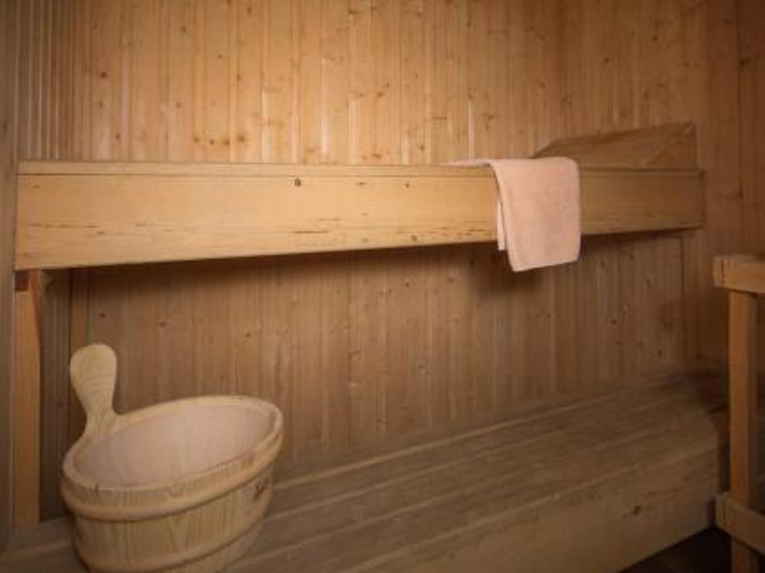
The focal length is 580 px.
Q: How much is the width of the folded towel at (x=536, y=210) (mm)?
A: approximately 190 mm
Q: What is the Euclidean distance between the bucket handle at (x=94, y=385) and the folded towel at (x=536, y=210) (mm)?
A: approximately 761 mm
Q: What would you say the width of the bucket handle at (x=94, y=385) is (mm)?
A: approximately 59 mm
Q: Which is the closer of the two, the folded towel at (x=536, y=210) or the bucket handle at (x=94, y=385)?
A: the bucket handle
